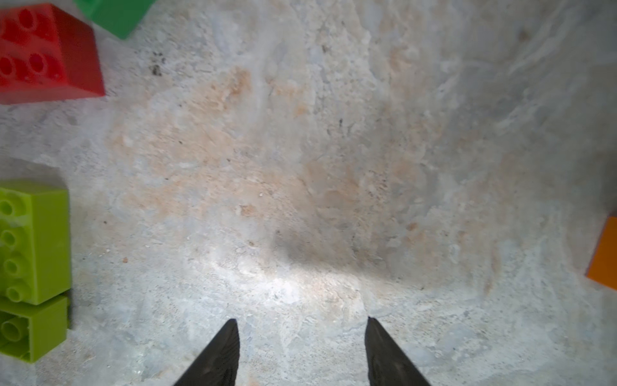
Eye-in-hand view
How far ahead, along the approach direction, is the joined block at (43, 204) from the gripper fingers in centimeters? Round it. -> 5 cm
To aim at the joined block at (43, 204), where should the TCP go, across and up or down in centimeters? Round it. -> 15 cm to the left / 3 cm up
